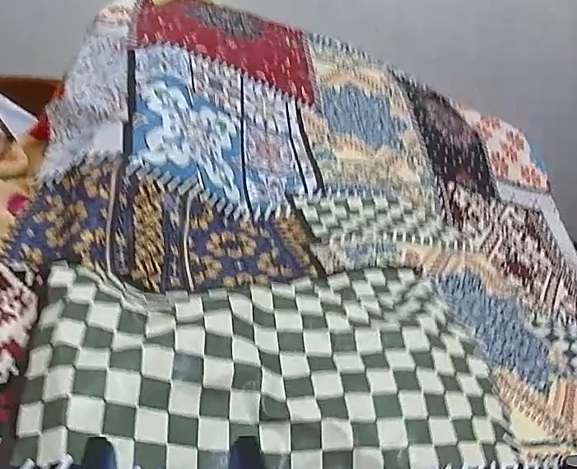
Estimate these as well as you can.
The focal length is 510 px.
distance camera the spot at pixel (482, 248)
A rough figure will do. Don't use digits. -> sixty centimetres
distance camera the spot at pixel (267, 64)
A rough figure will do. Don't use digits. -> sixty-two centimetres
distance camera the spot at pixel (436, 74)
A rough figure will do. Don't use digits. -> one hundred fifty centimetres
distance camera the spot at pixel (408, 16)
A rough figure will do. Don't use digits. -> one hundred thirty-seven centimetres
distance camera the spot at pixel (421, 33)
A rough figure will do. Don't use digits. -> one hundred forty-one centimetres
distance camera the spot at pixel (522, 28)
A rough figure will do. Don't use digits. -> one hundred forty-two centimetres
Say the depth of the spot at pixel (538, 337). A rough figure will do. Don't use digits. -> thirty-nine centimetres
